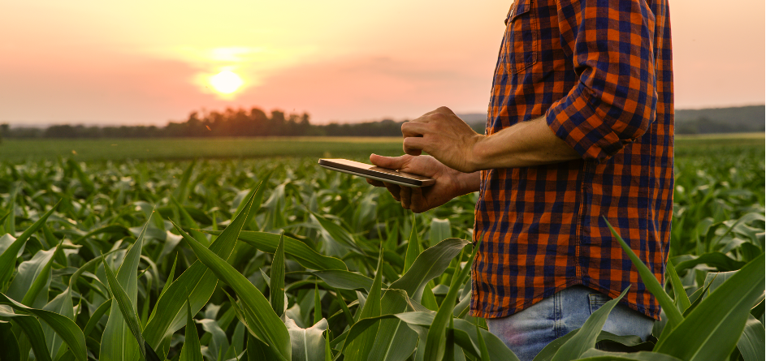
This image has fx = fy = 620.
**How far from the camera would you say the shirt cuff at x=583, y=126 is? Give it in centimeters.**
89.2

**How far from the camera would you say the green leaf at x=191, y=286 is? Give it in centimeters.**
97.8

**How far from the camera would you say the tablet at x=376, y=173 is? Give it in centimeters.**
111.9

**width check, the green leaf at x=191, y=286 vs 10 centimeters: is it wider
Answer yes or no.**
no

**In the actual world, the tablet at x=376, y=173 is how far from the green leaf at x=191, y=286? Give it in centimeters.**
36.9

